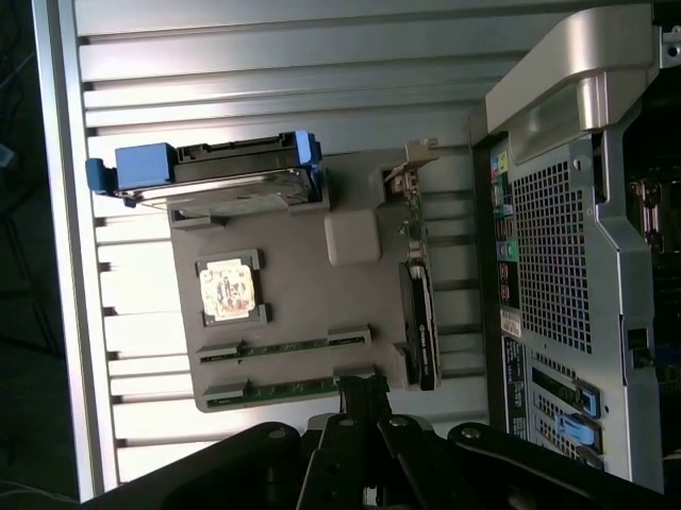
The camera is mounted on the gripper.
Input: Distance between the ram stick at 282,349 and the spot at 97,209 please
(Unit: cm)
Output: 20.5 cm
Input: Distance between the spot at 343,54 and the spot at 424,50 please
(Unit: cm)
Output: 7.1 cm
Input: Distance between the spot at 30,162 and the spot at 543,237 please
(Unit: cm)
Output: 133.5 cm
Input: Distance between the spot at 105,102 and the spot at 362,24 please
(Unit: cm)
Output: 23.6 cm
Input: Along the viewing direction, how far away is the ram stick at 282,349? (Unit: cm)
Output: 35.0 cm
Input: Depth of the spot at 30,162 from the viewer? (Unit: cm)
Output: 113.9 cm
